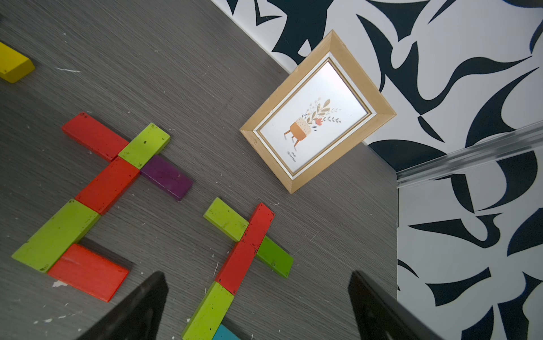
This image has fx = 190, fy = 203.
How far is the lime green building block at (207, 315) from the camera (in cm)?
22.5
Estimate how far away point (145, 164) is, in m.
0.240
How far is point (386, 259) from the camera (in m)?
0.416
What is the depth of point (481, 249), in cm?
37.0
